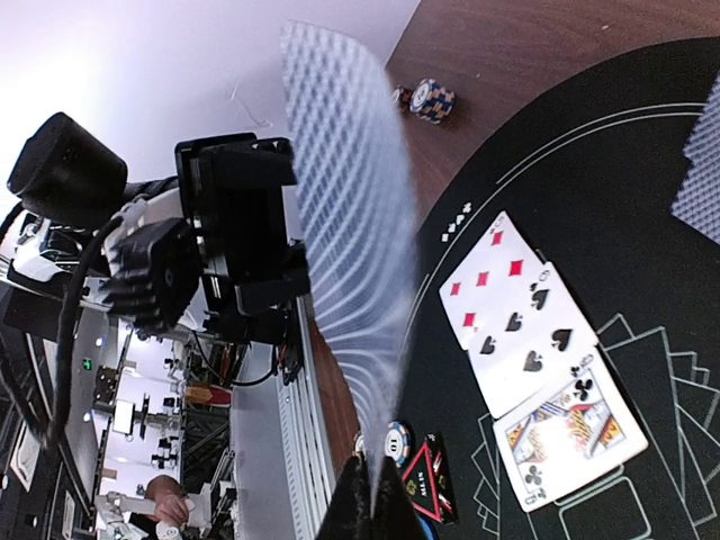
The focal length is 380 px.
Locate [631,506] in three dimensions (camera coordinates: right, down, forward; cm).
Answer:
(12.5, 11.2, 12.4)

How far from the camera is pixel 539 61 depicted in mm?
253

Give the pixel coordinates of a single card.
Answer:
(354, 248)

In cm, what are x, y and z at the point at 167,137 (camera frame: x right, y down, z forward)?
(-35.5, -23.1, 59.6)

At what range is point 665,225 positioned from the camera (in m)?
0.148

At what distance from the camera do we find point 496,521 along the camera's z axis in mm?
189

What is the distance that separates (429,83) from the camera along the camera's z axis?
35.2cm

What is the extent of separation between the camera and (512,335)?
0.731 feet

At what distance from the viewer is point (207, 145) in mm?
183

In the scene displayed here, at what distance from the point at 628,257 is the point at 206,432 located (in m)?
3.713

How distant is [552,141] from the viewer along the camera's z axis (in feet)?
0.746

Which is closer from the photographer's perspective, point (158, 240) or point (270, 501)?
point (158, 240)

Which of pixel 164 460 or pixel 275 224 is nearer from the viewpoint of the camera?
pixel 275 224

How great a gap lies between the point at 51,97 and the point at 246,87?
37.4cm

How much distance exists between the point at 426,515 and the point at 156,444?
3627mm

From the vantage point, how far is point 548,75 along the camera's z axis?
0.242 meters

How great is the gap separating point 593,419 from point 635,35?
0.234 meters

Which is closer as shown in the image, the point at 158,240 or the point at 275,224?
the point at 158,240
